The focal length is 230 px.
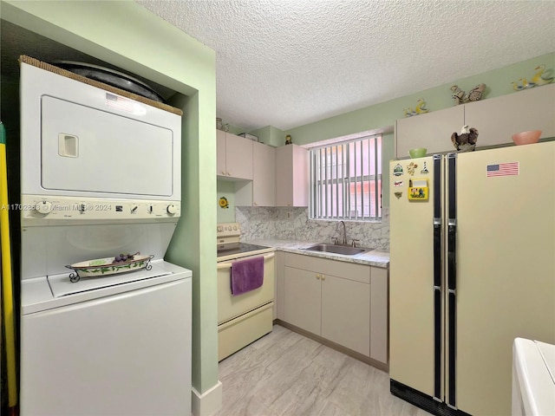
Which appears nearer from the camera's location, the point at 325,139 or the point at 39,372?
the point at 39,372

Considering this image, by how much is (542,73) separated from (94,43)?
2764 mm

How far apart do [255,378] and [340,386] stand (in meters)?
0.66

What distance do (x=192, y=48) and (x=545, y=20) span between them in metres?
2.09

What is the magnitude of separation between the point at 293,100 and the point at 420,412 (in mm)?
2698

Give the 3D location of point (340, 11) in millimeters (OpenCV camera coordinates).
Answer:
(346, -1081, 1249)

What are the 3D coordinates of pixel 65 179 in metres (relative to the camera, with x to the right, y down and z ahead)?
(-0.96, -0.13, 1.03)

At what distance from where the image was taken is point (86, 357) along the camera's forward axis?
1.01m

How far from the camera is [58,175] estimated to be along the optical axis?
1.02 meters

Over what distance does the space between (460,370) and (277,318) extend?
1.66 meters

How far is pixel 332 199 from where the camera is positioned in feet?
9.64

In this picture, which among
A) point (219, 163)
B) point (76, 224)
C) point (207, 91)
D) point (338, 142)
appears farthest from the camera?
point (338, 142)

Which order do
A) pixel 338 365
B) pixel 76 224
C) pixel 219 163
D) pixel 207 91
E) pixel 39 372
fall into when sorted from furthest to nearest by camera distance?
pixel 219 163 → pixel 338 365 → pixel 207 91 → pixel 76 224 → pixel 39 372

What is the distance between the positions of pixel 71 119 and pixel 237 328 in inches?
76.6

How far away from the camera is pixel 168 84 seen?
4.58 feet

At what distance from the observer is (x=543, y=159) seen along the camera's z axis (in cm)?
118

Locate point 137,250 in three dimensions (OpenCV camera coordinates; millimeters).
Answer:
(-884, 265, 1432)

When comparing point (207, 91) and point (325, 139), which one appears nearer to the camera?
point (207, 91)

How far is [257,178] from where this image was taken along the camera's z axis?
284 cm

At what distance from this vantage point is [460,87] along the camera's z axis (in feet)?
6.26

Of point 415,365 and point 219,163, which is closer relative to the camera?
point 415,365

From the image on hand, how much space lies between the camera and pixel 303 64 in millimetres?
1725

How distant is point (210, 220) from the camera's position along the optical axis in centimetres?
152
